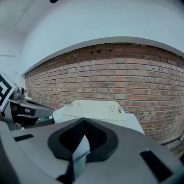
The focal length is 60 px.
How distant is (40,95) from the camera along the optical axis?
3.088ft

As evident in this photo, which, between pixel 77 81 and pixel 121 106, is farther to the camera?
pixel 77 81

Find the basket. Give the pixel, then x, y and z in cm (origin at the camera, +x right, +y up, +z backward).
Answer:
(94, 108), at (2.3, -14.2, -49.6)

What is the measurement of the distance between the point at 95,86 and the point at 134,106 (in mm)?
441

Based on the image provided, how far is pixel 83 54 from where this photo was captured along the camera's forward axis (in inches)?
22.27

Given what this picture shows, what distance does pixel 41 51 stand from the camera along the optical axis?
55.8 cm

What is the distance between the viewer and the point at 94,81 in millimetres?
590

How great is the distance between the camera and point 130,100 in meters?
0.519

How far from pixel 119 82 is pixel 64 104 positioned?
0.741m

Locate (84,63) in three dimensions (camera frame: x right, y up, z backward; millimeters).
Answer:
(-73, 304, -582)

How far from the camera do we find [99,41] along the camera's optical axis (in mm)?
416

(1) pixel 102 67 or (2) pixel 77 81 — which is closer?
(1) pixel 102 67

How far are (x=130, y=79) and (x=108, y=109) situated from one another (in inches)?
13.36

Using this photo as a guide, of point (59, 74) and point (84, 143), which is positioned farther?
point (59, 74)

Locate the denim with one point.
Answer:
[79,155]

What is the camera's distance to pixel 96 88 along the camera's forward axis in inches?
23.38

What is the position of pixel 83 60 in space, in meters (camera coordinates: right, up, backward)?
(-0.094, 0.347, -0.580)

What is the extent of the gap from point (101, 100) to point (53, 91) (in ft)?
2.404

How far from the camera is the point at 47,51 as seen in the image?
1.710ft
